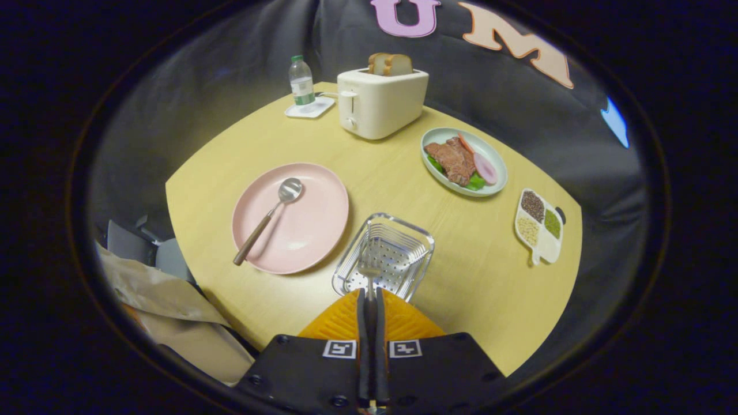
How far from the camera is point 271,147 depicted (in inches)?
15.15

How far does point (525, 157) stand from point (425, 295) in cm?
57.8

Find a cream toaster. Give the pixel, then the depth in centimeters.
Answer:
[381,102], 28.5 centimeters

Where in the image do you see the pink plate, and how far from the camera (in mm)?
(291, 216), 296 mm

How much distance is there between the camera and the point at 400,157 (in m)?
0.36

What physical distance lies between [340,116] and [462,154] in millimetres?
279

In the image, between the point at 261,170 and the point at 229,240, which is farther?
the point at 261,170

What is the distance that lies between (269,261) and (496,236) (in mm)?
386

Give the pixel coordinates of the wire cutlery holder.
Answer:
(385,256)

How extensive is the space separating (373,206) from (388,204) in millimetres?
25

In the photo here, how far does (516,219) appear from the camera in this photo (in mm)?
284

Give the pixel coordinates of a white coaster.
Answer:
(315, 108)

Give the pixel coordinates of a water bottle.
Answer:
[301, 82]

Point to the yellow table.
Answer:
(472, 276)

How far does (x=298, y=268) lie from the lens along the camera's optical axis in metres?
0.24

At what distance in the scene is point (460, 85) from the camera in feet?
1.30

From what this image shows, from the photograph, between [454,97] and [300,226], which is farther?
[454,97]

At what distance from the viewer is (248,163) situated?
36.3 cm

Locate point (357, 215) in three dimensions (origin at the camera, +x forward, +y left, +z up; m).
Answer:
(0.305, 0.025, -0.001)

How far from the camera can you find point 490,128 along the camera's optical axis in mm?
465

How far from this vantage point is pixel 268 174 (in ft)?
0.99

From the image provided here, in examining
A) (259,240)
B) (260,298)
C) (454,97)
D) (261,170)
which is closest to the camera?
(260,298)

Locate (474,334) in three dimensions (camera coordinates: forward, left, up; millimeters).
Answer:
(208, -161, -217)
